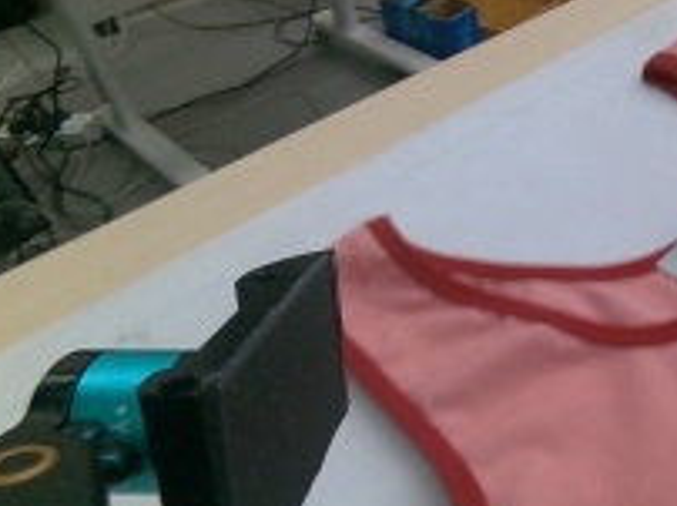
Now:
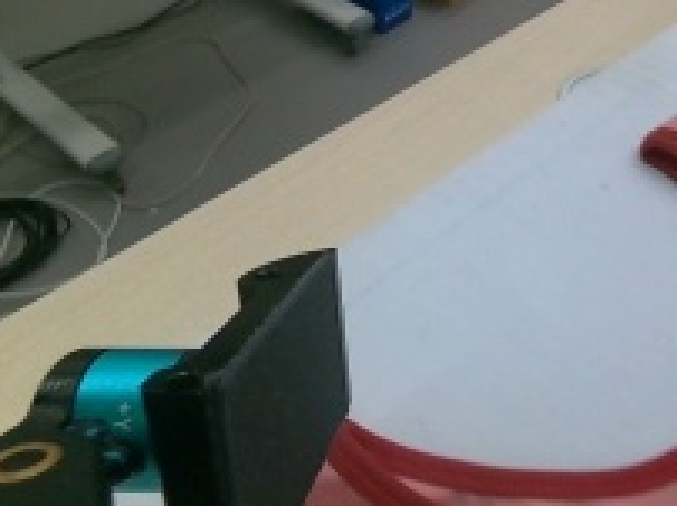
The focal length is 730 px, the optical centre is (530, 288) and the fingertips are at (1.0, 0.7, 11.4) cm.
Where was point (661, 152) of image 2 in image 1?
[659, 72]
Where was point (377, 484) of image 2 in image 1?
[416, 264]
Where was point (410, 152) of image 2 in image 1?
[459, 93]
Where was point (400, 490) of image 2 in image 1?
[433, 269]
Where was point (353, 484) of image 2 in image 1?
[397, 263]
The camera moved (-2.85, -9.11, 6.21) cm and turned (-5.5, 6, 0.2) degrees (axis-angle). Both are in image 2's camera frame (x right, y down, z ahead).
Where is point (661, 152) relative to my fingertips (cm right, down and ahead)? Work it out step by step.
Match in image 1: (659, 72)
Lens distortion: small
With the camera's turn undone = (659, 72) rotated by (5.5, -6, -0.2) degrees = (583, -4)
Disparity in y = -4 - 152 = -156 px
Pixels from centre = -4 - 288 = -292 px
Depth = (focal length · move down - pixels from centre · move ahead) / disparity = (730 · (-9.11) - (-292) · 6.21) / (-156) = (-6650.3 - (-1813.32)) / (-156) = -4836.98 / (-156) = 31.0 cm
Right of the camera = (x - centre x) · depth / focal length = (661 - 530) · 31.0 / 730 = 5.6 cm
Down from the camera = (y - centre y) · depth / focal length = (152 - 288) · 31.0 / 730 = -5.8 cm
From the fingertips = (right, down, depth) - fingertips = (5.6, -5.8, 31.0) - (1.0, 0.7, 11.4) = (4.6, -6.5, 19.6) cm
If I closed now, would that point be between the fingertips? no
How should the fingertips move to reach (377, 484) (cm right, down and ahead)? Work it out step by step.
Match in image 1: (416, 264)
Lens distortion: small
With the camera's turn undone = (416, 264) rotated by (5.5, -6, -0.2) degrees = (335, 193)
Disparity in y = 193 - 484 = -291 px
Pixels from centre = 193 - 288 = -95 px
Depth = (focal length · move down - pixels from centre · move ahead) / disparity = (730 · (-9.11) - (-95) · 6.21) / (-291) = (-6650.3 - (-589.95)) / (-291) = -6060.35 / (-291) = 20.8 cm
Right of the camera = (x - centre x) · depth / focal length = (377 - 530) · 20.8 / 730 = -4.4 cm
Down from the camera = (y - centre y) · depth / focal length = (484 - 288) · 20.8 / 730 = 5.6 cm
From the fingertips = (right, down, depth) - fingertips = (-4.4, 5.6, 20.8) - (1.0, 0.7, 11.4) = (-5.4, 4.9, 9.4) cm
If I closed now, would that point be between the fingertips? no
